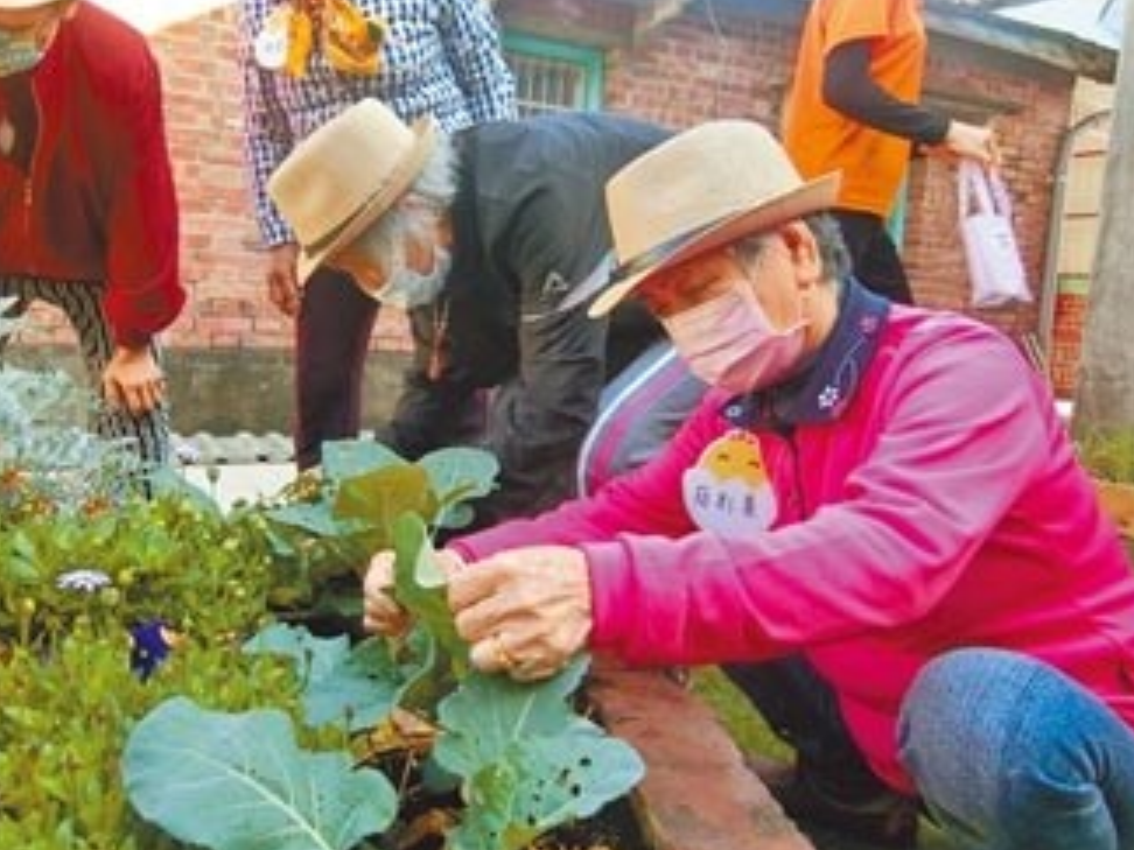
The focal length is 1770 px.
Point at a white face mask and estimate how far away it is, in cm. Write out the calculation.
Location: (736, 341)
Edge pixels: (663, 323), (799, 358)
Span in the image = sqrt((799 - 663)^2 + (358 - 323)^2) = 140 px
Actual span ≈ 16.3 cm
Depth = focal length * actual span / span in the image = 1770 * 16.3 / 140 = 206.1 cm
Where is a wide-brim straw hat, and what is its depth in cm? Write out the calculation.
Location: (701, 201)
Edge pixels: (614, 243), (834, 173)
Span in the image = sqrt((834 - 614)^2 + (243 - 173)^2) = 231 px
Actual span ≈ 26.3 cm
Depth = focal length * actual span / span in the image = 1770 * 26.3 / 231 = 201.5 cm
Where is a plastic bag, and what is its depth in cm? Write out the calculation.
Location: (988, 239)
Edge pixels: (974, 162), (1002, 306)
Span in the image = sqrt((1002 - 974)^2 + (306 - 162)^2) = 147 px
Actual span ≈ 28.1 cm
Depth = focal length * actual span / span in the image = 1770 * 28.1 / 147 = 338.3 cm
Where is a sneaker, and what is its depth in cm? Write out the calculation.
Location: (841, 813)
Edge pixels: (754, 771), (918, 834)
Span in the image = sqrt((918 - 754)^2 + (834 - 771)^2) = 176 px
Actual span ≈ 24.3 cm
Depth = focal length * actual span / span in the image = 1770 * 24.3 / 176 = 244.4 cm
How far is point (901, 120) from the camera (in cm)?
325.3
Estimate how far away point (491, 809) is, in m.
1.656
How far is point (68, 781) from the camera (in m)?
1.645
